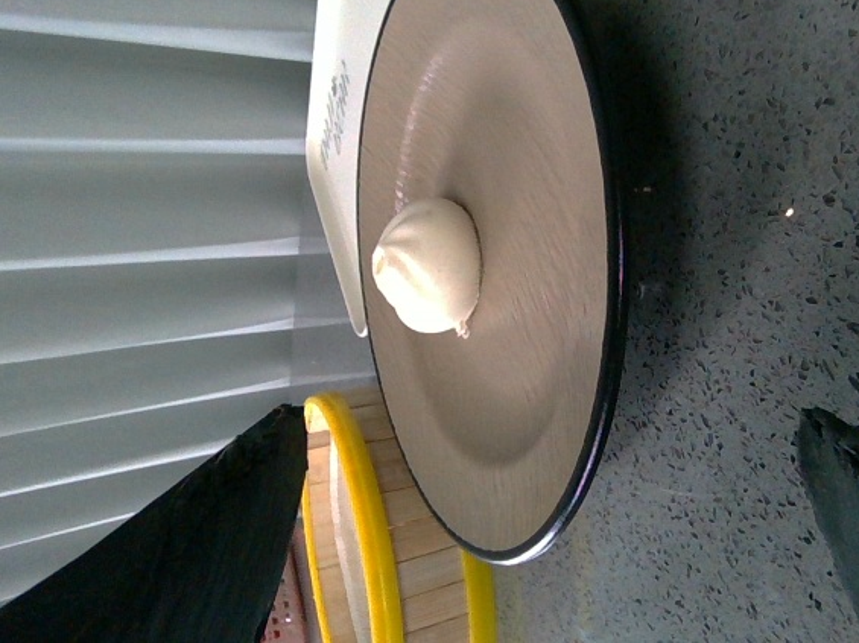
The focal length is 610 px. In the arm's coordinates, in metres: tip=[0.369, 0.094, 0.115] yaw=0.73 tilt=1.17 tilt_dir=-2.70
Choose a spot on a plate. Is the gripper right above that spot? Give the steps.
Plate: pixel (481, 119)
Spot straight below the gripper: (857, 355)
Gap right in the image ≈ -0.151 m
Gap up in the image ≈ 0.050 m
Image right, in the arm's axes = (cos(yaw), sin(yaw)) = (cos(0.73), sin(0.73)) = (0.745, 0.667)
Image up, in the arm's axes = (-sin(yaw), cos(yaw)) = (-0.667, 0.745)
Move = gap right * image right + gap up * image up = -0.151 * (0.745, 0.667) + 0.050 * (-0.667, 0.745) = (-0.146, -0.063) m
New position = tip + move = (0.369, 0.094) + (-0.146, -0.063) = (0.223, 0.031) m
Length of the move = sqrt((-0.146)^2 + (-0.063)^2) = 0.159 m
Lined up (within 0.02 m)? 0.159 >= 0.02, so no
